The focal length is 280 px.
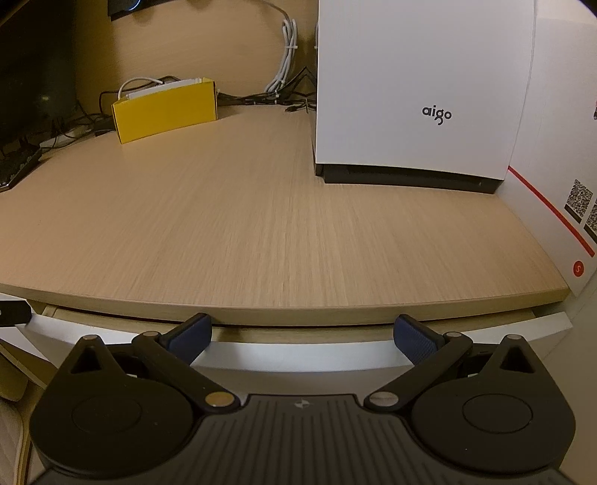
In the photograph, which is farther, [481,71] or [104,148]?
[104,148]

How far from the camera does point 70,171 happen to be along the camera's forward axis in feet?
1.028

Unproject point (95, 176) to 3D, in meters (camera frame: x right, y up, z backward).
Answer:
(-0.276, 0.106, -0.283)

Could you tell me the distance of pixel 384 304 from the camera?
0.456 ft

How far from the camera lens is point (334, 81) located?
0.579 feet

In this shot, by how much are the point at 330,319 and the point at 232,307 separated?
0.166 feet

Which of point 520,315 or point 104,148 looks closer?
point 520,315

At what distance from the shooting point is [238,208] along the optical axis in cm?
20.7

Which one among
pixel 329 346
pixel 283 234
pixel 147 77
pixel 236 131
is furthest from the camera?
pixel 147 77

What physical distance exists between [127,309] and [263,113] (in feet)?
1.413

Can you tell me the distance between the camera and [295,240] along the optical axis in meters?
0.177

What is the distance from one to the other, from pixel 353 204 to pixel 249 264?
0.319 ft

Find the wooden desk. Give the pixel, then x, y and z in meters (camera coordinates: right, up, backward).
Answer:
(261, 231), at (-0.028, 0.016, -0.184)

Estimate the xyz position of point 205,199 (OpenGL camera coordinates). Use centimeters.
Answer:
(-8.0, 4.7, -21.8)

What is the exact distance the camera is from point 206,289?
14.6cm

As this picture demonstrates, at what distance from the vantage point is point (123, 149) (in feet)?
1.176

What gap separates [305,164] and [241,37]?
16.73 inches

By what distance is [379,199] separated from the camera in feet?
0.722
